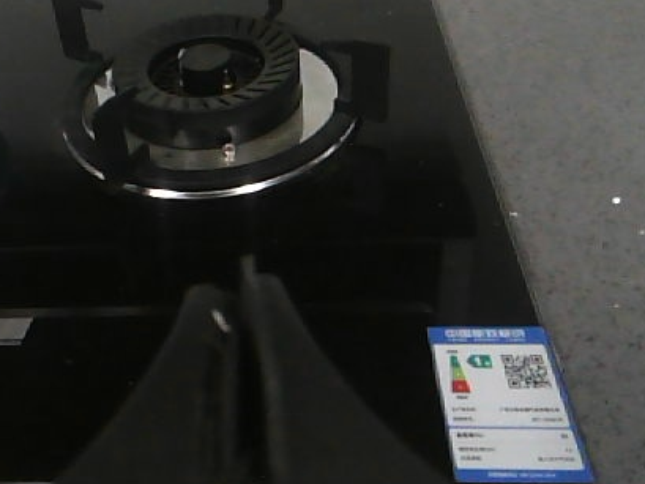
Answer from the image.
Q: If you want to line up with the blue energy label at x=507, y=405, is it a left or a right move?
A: Right
